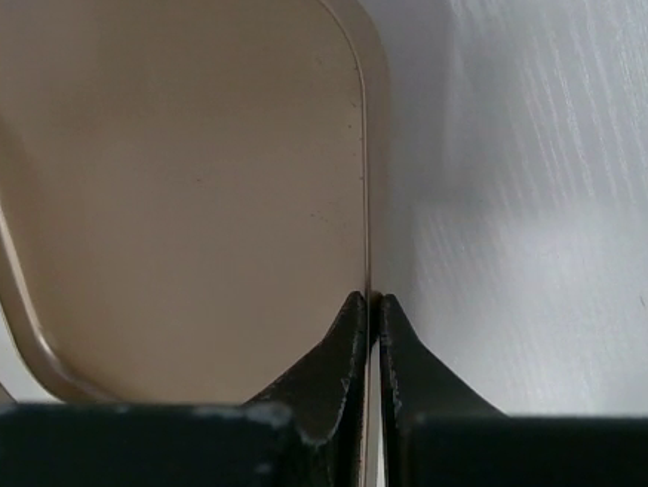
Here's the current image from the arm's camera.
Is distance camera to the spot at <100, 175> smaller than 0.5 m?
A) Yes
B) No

A

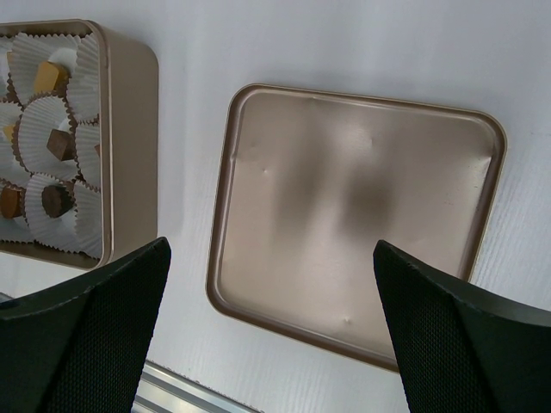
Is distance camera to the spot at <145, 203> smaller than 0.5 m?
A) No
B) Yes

B

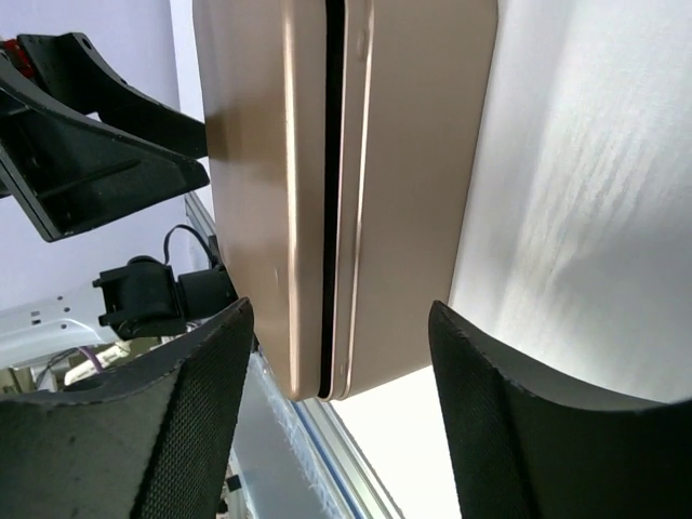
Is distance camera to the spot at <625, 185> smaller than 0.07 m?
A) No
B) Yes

A

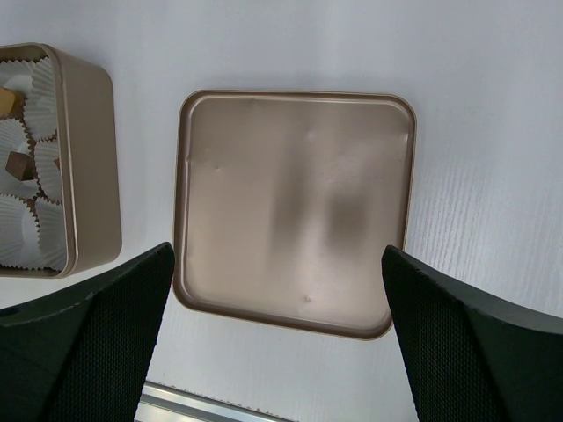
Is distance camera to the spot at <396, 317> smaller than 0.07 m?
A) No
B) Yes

A

